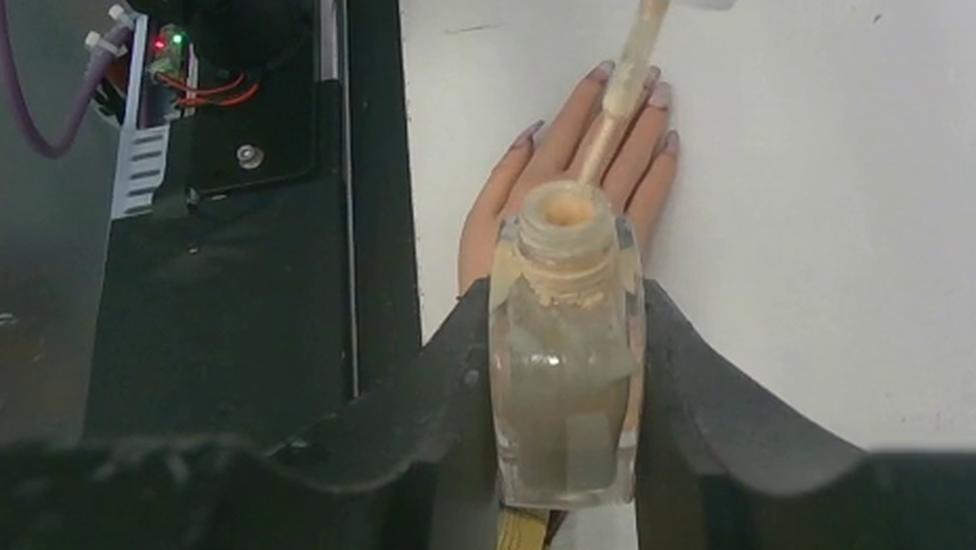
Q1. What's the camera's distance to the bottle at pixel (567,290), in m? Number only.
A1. 0.108

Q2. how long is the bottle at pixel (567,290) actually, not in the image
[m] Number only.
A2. 0.045

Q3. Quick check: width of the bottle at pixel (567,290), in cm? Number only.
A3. 2.0

